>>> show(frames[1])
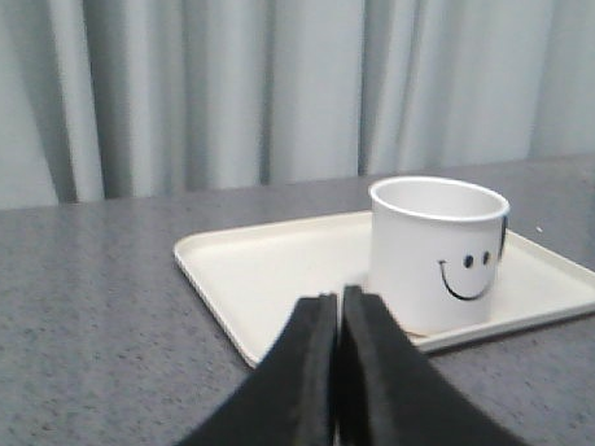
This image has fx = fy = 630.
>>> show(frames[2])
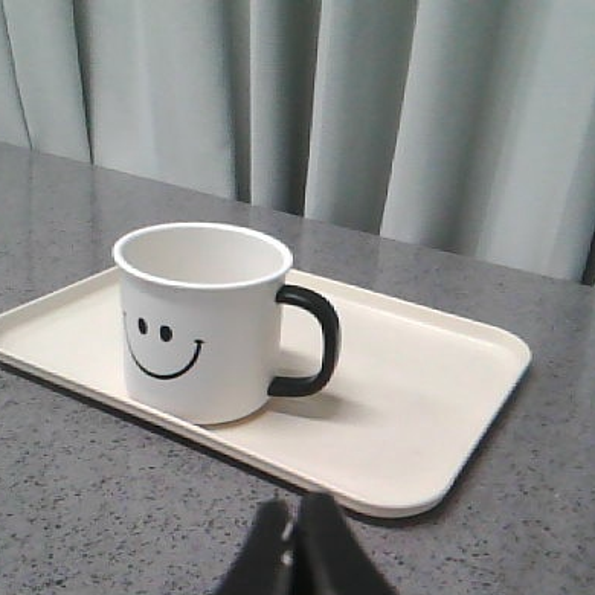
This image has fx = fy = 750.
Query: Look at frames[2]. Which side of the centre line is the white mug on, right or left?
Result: left
